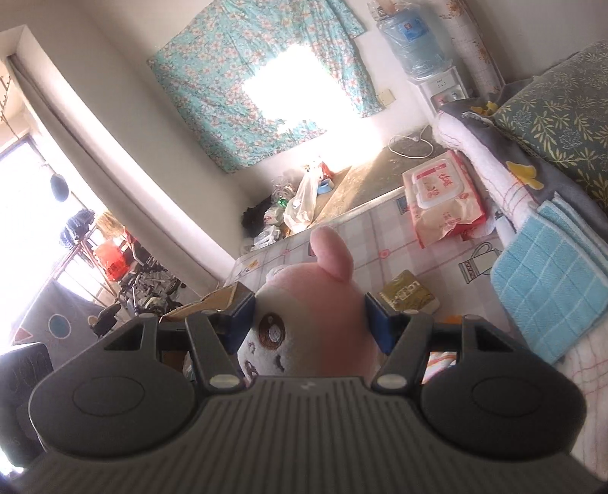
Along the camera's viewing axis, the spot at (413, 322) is 9 centimetres out.
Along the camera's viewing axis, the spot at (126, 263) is 197 centimetres out.
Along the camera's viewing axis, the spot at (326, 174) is 196 centimetres out.
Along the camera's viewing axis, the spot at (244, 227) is 202 centimetres out.
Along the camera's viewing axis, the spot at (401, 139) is 174 centimetres out.
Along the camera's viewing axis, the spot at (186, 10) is 130 centimetres out.
